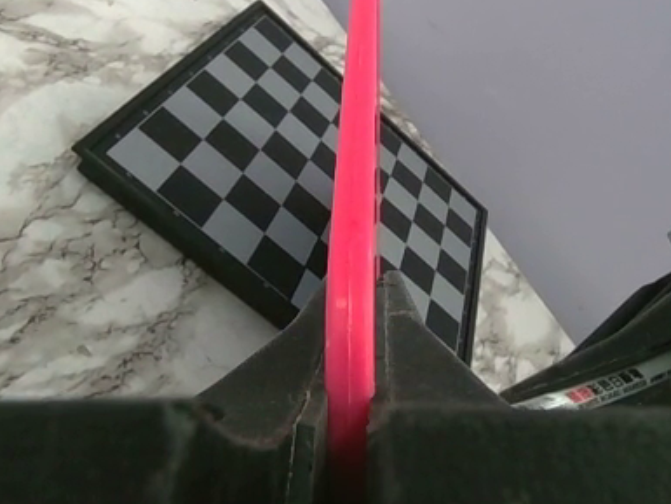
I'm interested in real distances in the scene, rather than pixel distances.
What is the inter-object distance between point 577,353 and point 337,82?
49.5cm

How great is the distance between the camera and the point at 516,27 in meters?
0.723

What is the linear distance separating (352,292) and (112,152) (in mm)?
349

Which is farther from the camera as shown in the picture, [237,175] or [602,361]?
[237,175]

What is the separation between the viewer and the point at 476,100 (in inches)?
30.26

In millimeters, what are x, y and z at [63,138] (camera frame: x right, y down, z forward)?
(-164, -69, 424)

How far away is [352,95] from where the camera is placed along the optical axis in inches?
4.65

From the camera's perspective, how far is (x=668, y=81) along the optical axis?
0.653m

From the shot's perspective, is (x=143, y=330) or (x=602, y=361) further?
(x=143, y=330)

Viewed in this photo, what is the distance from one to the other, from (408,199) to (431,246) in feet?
0.167

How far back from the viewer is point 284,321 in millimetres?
446

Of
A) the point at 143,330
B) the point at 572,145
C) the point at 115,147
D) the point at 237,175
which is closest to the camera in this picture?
the point at 143,330

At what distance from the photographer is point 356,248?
10.2 centimetres

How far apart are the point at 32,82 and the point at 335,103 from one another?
0.898 ft

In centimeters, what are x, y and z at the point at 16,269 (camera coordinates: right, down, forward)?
(-16.0, 0.8, 35.9)

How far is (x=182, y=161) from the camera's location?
1.479 ft

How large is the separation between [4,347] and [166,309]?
0.092 m

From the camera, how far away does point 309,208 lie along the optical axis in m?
0.510

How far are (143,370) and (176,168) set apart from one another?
135 millimetres

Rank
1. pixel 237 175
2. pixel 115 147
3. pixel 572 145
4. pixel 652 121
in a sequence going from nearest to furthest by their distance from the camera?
pixel 115 147
pixel 237 175
pixel 652 121
pixel 572 145

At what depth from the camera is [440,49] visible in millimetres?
779

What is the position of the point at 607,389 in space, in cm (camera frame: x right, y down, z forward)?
(8.2, 4.1, 20.1)

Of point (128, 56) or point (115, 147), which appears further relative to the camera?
point (128, 56)
